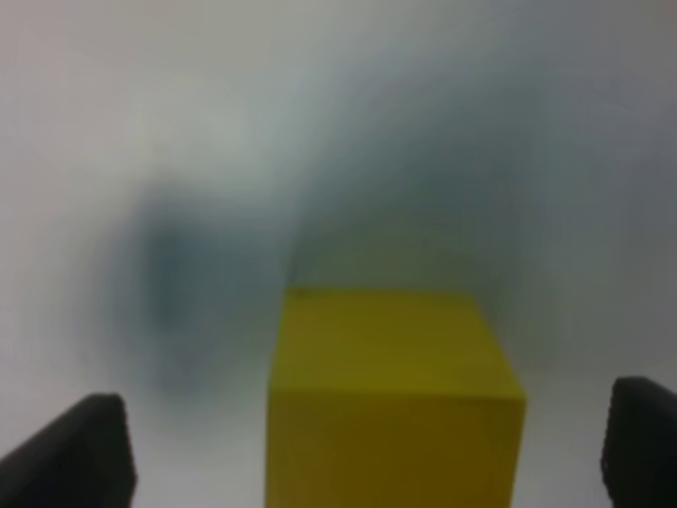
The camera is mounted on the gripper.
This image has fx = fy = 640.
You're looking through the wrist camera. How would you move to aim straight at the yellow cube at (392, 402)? Before approaching the yellow cube at (392, 402), the arm must first move 0.5 centimetres right and 1.5 centimetres up.
